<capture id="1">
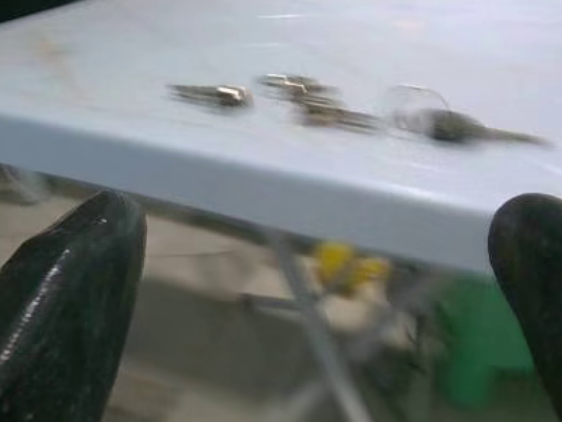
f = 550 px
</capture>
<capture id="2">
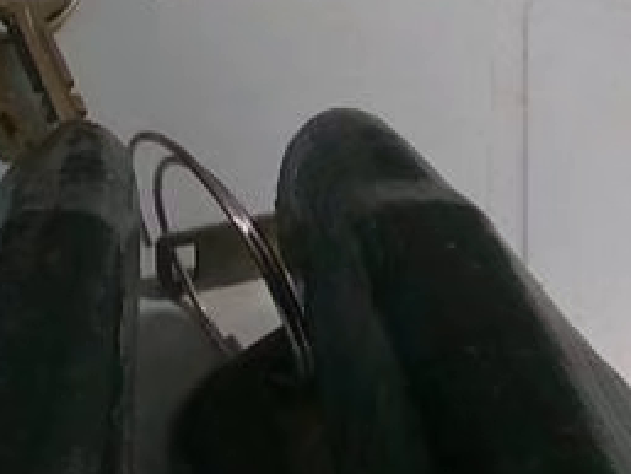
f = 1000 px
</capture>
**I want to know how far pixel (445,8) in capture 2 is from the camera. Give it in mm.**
Somewhere near 166 millimeters.

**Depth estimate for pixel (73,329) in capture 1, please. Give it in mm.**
It's 70 millimeters away.

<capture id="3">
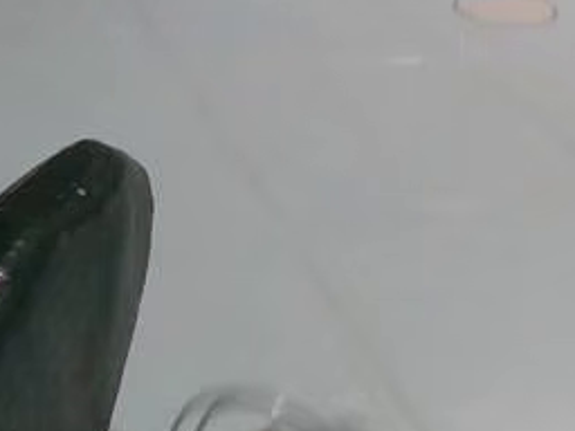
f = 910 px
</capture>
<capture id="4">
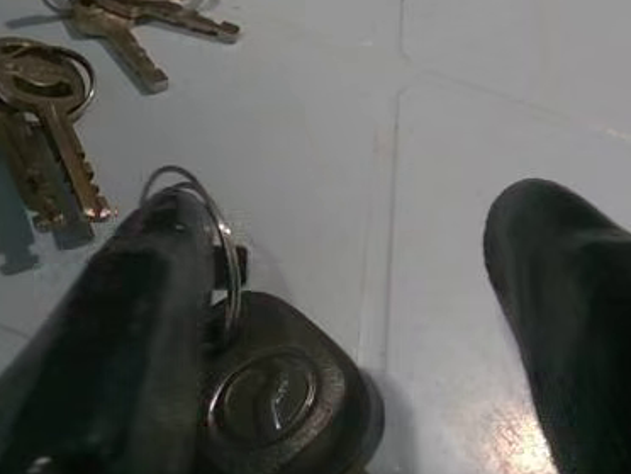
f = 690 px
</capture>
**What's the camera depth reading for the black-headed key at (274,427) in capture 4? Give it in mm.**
That's 106 millimeters.

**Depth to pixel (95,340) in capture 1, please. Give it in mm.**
76 millimeters.

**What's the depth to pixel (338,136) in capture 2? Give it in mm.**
Maybe 100 millimeters.

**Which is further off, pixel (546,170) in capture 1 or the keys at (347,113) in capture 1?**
It would be the keys at (347,113) in capture 1.

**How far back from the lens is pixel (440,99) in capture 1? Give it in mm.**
I'd estimate 405 millimeters.

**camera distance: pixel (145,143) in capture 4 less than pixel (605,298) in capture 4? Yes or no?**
no

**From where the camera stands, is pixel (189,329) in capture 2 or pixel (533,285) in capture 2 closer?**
Pixel (533,285) in capture 2 sits closer.

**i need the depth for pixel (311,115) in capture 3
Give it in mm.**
The camera is 336 millimeters from pixel (311,115) in capture 3.

